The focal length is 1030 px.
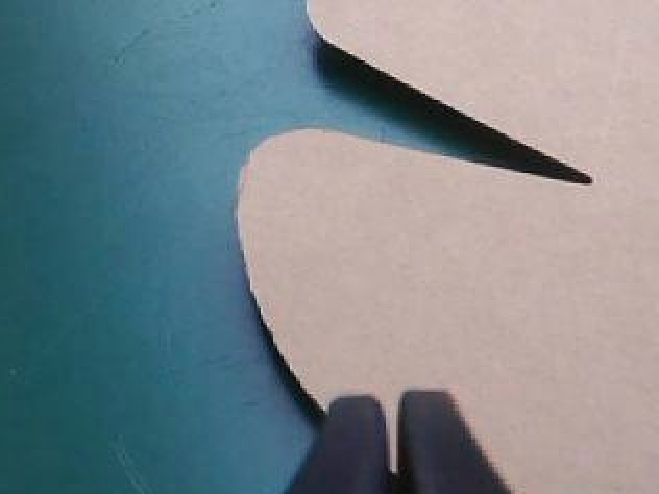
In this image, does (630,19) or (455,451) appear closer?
(455,451)

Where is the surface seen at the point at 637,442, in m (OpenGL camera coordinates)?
(0.069, -0.044, -0.233)

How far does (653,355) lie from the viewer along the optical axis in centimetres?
24.3

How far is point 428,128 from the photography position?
27.6 cm

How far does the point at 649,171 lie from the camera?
26.8 cm

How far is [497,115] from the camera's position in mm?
279

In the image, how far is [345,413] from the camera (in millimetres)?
110

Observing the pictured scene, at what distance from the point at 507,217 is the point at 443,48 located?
0.192ft

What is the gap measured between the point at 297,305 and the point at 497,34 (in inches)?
4.02

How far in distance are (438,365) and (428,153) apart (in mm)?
61

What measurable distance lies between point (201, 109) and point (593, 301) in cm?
11.6

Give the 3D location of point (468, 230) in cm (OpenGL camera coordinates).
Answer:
(3.5, 0.4, -26.1)

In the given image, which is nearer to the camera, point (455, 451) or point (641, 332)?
point (455, 451)

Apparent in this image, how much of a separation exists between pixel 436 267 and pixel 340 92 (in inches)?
2.33

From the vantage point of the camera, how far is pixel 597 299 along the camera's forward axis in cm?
25.0

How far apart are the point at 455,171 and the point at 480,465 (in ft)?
0.584

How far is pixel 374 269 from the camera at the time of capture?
257 millimetres

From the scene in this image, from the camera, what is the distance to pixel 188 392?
243 millimetres

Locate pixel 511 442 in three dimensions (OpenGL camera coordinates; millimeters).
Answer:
(41, -44, -233)

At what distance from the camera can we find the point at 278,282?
0.256m
